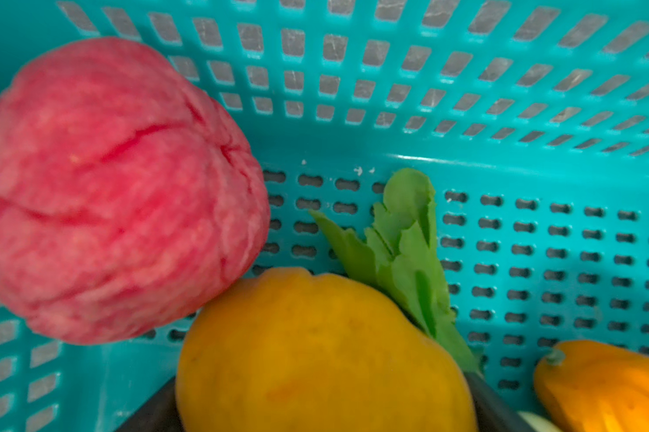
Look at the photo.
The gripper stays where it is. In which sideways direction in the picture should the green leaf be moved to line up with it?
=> left
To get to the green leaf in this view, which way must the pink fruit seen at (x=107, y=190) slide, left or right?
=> right
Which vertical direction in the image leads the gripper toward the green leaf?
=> up
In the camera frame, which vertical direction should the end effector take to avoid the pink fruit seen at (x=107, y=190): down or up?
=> down
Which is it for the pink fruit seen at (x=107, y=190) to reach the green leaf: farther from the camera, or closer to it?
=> farther
